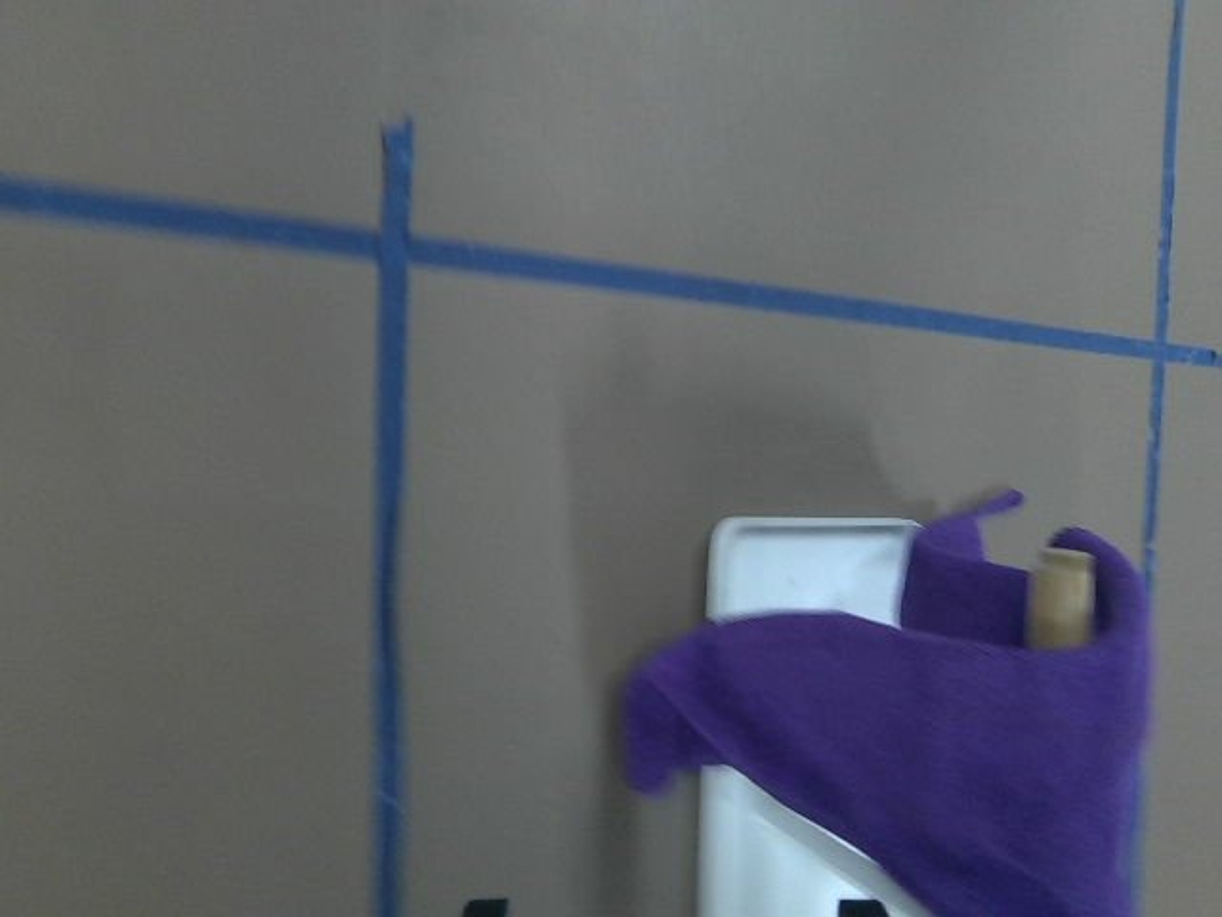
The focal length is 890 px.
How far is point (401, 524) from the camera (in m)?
0.305
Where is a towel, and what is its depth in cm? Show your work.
Position in the image: (969, 755)
Endpoints: (625, 704), (1148, 704)
Apparent size = 1148 - 625 = 523 px
Actual size ≈ 17.7 cm
Distance = focal length · actual size / apparent size = 890 · 17.7 / 523 = 30.1 cm
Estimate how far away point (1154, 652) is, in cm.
47.4
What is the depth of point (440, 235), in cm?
30.8
